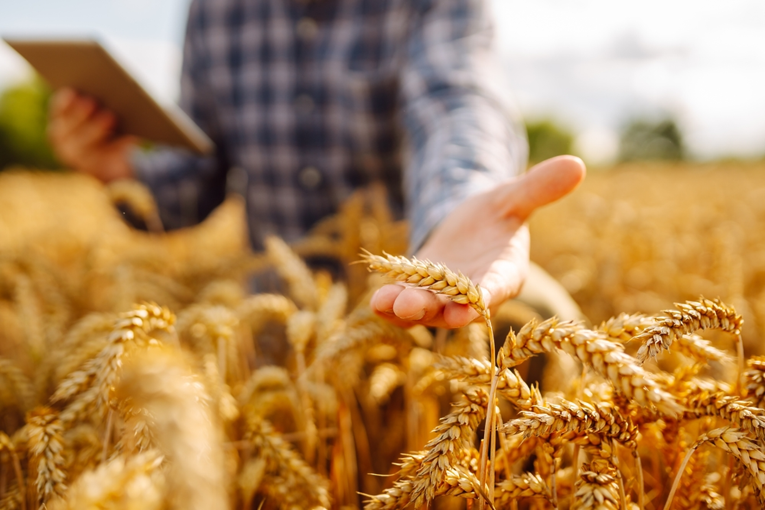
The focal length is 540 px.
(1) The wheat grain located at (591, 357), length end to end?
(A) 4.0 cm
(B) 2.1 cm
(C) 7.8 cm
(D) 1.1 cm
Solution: C
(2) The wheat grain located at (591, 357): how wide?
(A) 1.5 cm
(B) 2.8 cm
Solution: A
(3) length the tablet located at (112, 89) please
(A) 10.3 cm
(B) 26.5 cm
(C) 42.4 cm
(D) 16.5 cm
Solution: B
